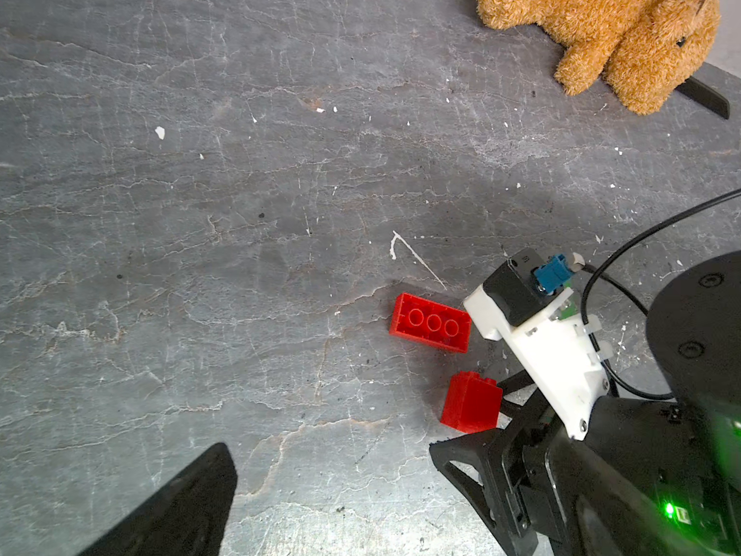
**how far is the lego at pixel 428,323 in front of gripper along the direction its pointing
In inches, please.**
roughly 6.6 in

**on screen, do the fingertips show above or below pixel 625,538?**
above

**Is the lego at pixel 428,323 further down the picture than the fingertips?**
no

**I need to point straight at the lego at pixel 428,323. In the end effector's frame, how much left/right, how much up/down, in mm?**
right 27 mm, down 67 mm

